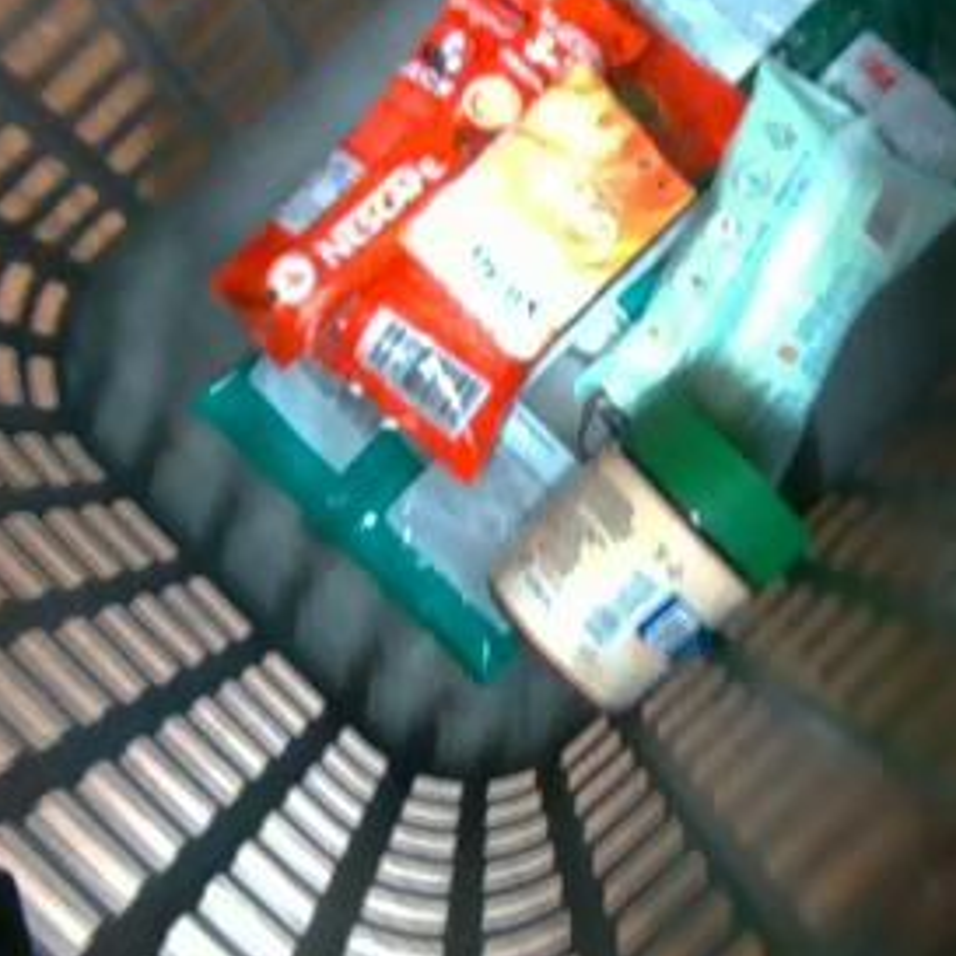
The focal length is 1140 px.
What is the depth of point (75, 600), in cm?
28.8
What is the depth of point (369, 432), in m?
0.38
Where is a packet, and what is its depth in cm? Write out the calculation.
Pixel: (572, 190)
Endpoints: (390, 419), (625, 114)
Size in pixels = √((625 − 390)² + (419 − 114)²) = 385 px
True size ≈ 11.6 cm
Distance from the camera = focal length × true size ÷ size in pixels = 1140 × 11.6 ÷ 385 = 34.3 cm
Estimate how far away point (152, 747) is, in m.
0.27
